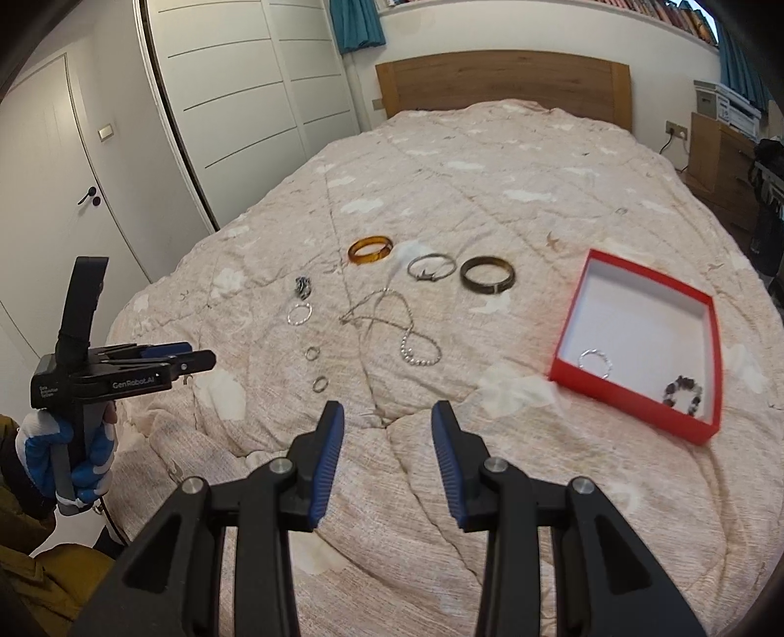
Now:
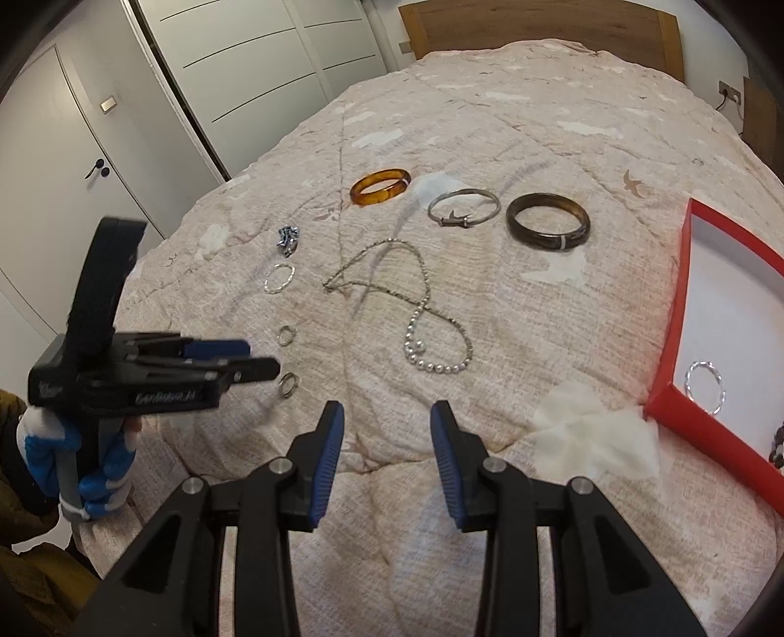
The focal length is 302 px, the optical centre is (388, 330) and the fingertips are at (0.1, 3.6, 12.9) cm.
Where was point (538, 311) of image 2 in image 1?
[479, 329]
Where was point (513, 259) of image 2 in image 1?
[464, 301]
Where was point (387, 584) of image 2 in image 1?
[408, 483]
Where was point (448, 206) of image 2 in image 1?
[421, 266]
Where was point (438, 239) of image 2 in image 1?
[416, 289]
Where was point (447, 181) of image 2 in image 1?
[419, 247]
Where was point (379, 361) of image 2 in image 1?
[386, 361]
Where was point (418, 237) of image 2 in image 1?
[402, 288]
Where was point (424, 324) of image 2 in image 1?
[411, 340]
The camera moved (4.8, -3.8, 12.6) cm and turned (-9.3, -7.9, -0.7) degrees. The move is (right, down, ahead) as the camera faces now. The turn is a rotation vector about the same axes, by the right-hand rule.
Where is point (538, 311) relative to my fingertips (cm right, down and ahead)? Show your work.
In image 1: (479, 329)
Lens distortion: small
Without the rotation = (479, 329) rotated by (9.3, 7.9, 0.7) degrees = (529, 280)
Parallax in y = 280 − 311 = -31 px
Pixels from centre = 280 − 330 = -50 px
Depth = (focal length × move down − pixels from centre × move ahead) ÷ parallax = (302 × (-3.8) − (-50) × 12.6) ÷ (-31) = (-1147.6 − (-630)) ÷ (-31) = -517.6 ÷ (-31) = 16.7 cm
Right of the camera ≈ 9.1 cm
Down from the camera ≈ -1.2 cm
Offset = (right, down, depth) − fingertips = (9.1, -1.2, 16.7) − (0.1, 3.6, 12.9) = (9.0, -4.8, 3.8) cm
Between the fingers? no
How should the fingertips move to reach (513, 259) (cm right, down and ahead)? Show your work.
In image 1: (464, 301)
Lens distortion: too large to triangulate
Estimated depth ≈ 20.4 cm
Right of the camera ≈ 9.2 cm
Down from the camera ≈ -5.2 cm
Offset = (right, down, depth) − fingertips = (9.2, -5.2, 20.4) − (0.1, 3.6, 12.9) = (9.1, -8.8, 7.5) cm
Between the fingers? no
